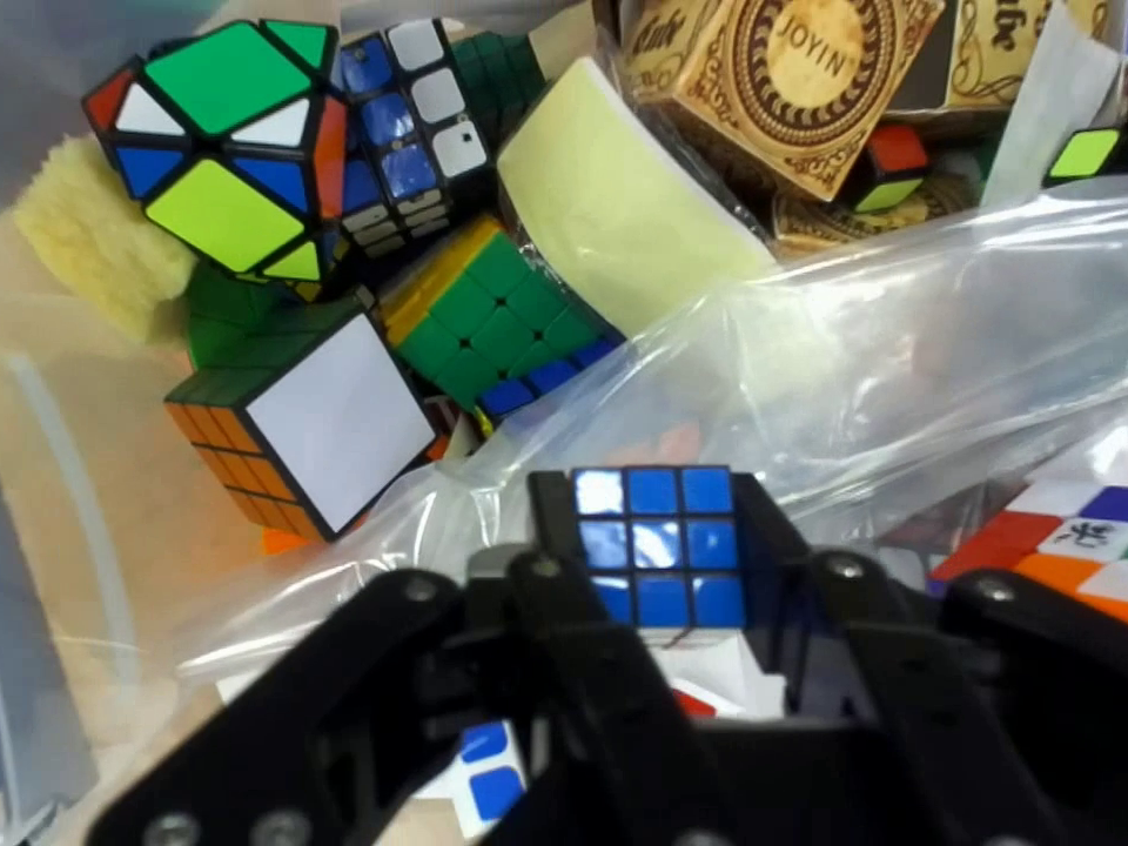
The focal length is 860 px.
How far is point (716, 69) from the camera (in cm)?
21.9
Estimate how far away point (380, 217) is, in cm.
30.3
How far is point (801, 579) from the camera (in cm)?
12.9
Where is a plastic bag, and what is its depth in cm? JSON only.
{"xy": [886, 377], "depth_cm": 25.8}
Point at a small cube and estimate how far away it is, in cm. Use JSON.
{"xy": [892, 168], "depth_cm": 24.0}
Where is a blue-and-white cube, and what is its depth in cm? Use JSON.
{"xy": [657, 518], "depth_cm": 15.3}
